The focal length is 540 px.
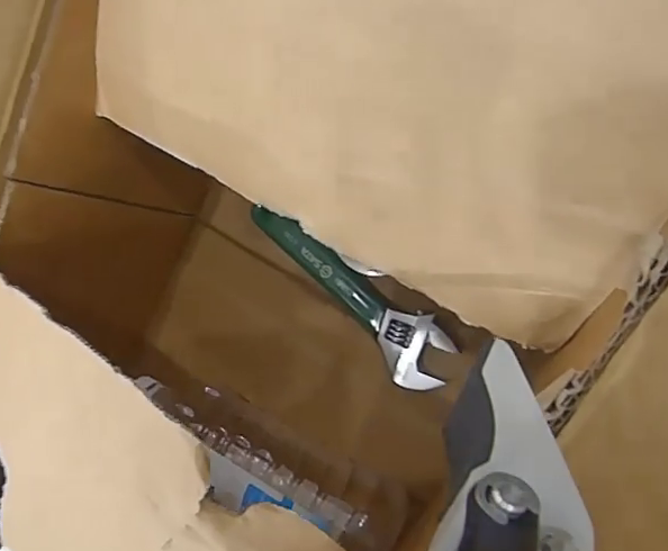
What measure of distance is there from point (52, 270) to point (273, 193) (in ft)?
0.54

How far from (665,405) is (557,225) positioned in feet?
0.19

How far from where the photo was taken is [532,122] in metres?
0.17

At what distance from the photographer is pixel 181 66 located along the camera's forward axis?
223 millimetres

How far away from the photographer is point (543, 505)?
9.5 centimetres

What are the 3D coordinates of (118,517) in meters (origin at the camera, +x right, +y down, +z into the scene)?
(-0.081, 0.094, 0.189)

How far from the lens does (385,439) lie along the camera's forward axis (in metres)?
0.32

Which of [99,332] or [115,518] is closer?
[115,518]

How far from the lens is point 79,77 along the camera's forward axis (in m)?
0.25

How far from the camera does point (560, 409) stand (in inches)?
5.79

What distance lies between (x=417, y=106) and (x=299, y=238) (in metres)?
0.17

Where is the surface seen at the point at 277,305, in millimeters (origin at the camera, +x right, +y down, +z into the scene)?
(-36, 19, 348)

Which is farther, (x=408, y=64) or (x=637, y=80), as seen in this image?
(x=408, y=64)

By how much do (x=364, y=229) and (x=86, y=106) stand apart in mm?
165

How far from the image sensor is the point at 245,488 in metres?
0.28

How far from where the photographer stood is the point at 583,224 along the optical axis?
0.17 meters

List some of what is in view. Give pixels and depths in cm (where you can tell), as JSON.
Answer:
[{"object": "box", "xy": [408, 55], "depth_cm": 17.6}, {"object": "green-handled wrench", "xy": [353, 297], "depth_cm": 32.8}, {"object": "clear plastic bottle", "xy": [283, 487]}]

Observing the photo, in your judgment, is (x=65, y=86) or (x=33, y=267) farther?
(x=33, y=267)
